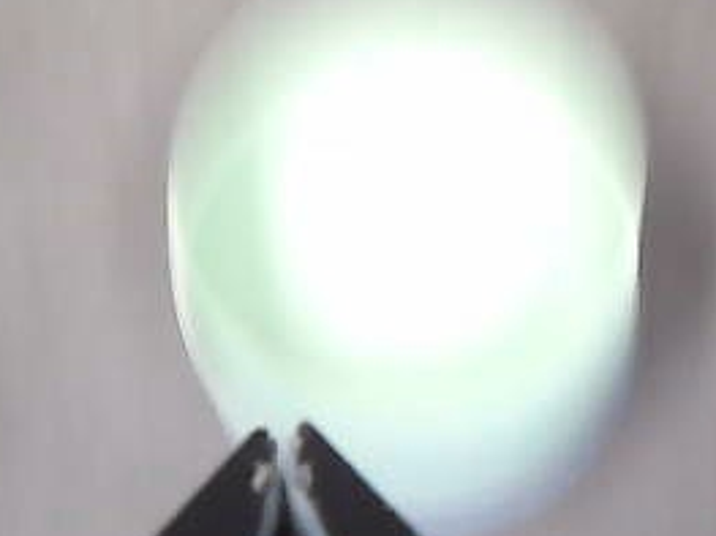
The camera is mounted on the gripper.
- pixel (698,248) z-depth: 0.433 m
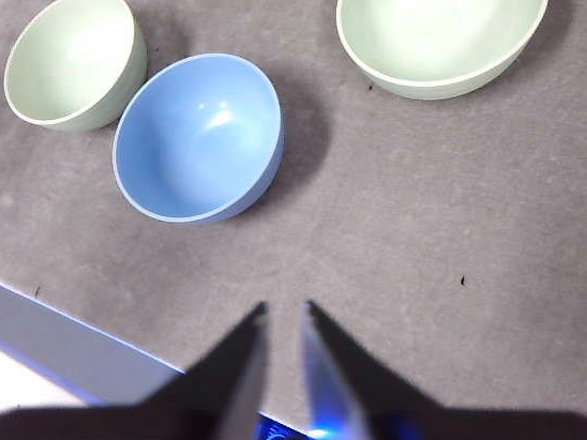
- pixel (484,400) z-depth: 0.296 m
